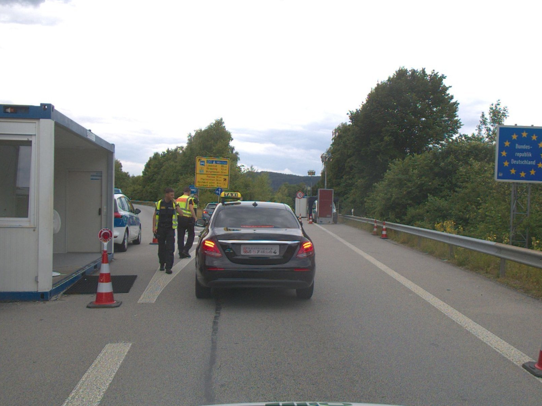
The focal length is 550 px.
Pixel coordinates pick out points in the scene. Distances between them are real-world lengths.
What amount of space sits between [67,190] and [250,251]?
797 centimetres

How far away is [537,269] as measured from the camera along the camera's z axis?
427 inches

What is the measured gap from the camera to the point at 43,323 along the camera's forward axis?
22.2 ft

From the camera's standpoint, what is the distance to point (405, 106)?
43.1 m

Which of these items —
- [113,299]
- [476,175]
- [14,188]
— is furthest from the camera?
[476,175]

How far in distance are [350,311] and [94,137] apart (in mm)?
6475

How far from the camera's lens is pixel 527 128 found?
49.5 ft

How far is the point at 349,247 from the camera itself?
61.8 ft

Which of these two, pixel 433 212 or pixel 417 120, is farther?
pixel 417 120

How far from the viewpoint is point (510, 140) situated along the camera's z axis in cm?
1515

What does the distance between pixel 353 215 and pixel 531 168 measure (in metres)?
26.9

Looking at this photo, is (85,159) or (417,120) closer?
(85,159)

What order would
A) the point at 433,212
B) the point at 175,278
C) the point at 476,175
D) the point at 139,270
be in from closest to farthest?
1. the point at 175,278
2. the point at 139,270
3. the point at 433,212
4. the point at 476,175

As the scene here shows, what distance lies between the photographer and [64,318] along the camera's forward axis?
7.19m

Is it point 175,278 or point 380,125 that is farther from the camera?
point 380,125

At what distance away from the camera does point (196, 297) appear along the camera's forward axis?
8.53 metres

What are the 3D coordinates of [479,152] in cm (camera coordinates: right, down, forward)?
(1009, -234, 2633)

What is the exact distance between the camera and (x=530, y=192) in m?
19.4

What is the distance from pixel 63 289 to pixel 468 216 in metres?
16.4

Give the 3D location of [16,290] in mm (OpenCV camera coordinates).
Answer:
(-3694, 1212, 8020)

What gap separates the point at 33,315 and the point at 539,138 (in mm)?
13544

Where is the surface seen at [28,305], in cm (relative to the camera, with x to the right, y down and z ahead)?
(-351, 141, 799)

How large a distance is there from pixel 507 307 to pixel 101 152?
33.2 ft
